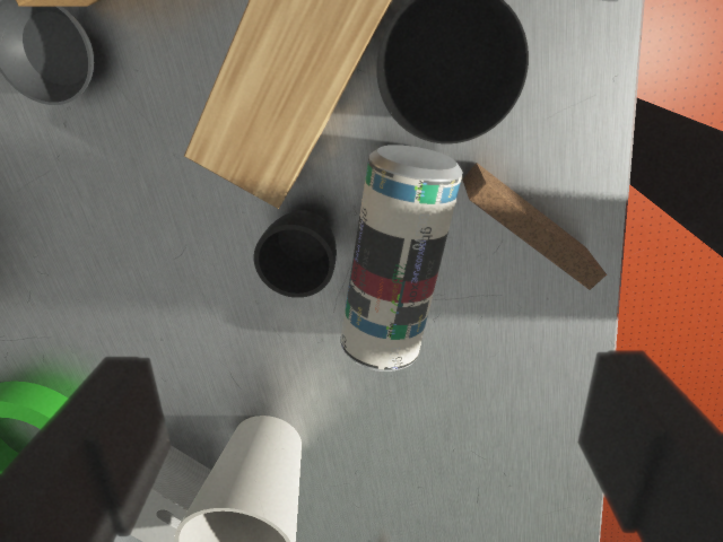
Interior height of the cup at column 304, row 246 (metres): 0.03
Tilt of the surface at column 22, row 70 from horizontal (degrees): 61
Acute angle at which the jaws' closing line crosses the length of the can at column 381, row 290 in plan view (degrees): 80
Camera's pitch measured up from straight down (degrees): 27
